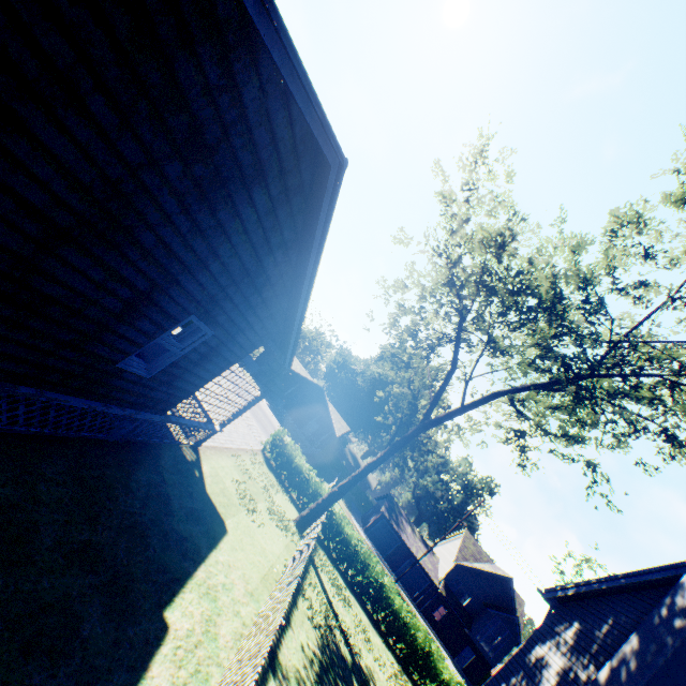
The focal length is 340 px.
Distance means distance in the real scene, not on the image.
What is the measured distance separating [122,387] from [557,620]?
1454 cm

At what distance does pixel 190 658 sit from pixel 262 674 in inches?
95.0

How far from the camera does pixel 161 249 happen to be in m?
4.77

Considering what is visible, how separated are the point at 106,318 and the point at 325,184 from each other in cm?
384

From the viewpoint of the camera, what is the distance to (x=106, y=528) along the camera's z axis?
6.32m

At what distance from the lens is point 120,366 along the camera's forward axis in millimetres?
6184

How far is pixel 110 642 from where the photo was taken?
4.98 meters

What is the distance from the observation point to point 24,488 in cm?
538

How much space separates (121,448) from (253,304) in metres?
4.97

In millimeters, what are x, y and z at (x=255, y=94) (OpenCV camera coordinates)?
(-1002, -2847, 3936)

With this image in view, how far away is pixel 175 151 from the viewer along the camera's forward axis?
12.7 feet

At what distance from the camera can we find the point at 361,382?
72438 mm

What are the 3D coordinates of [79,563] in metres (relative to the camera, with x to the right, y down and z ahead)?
(-4.13, 3.45, 5.38)

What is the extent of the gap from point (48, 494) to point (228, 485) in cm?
801

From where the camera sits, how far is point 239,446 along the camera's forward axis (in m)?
18.1

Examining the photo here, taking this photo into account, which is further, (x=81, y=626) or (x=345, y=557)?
(x=345, y=557)

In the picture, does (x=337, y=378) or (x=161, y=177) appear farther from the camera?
(x=337, y=378)

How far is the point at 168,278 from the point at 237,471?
1205 centimetres

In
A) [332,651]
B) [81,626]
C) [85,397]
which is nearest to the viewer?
[81,626]

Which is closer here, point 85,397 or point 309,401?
point 85,397

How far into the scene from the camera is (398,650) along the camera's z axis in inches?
763

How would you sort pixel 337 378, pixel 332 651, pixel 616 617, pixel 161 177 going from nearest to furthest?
pixel 161 177
pixel 616 617
pixel 332 651
pixel 337 378

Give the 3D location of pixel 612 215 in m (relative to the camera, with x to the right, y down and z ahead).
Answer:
(10.77, -5.07, 13.70)
